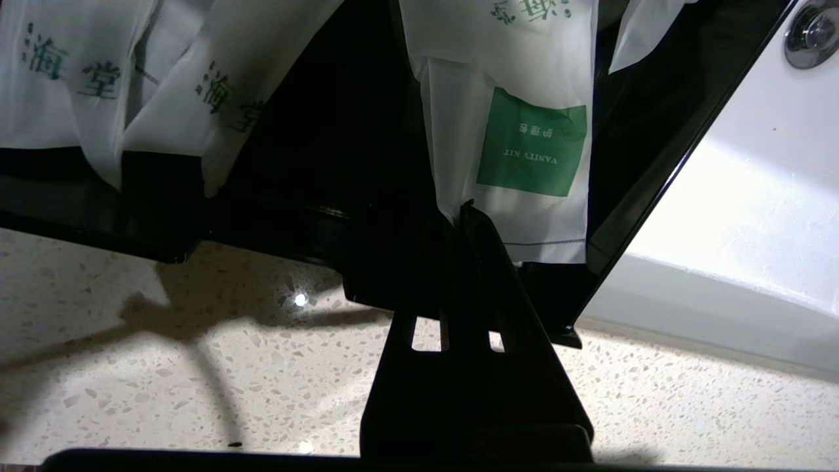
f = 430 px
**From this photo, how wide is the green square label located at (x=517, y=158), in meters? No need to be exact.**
0.03 meters

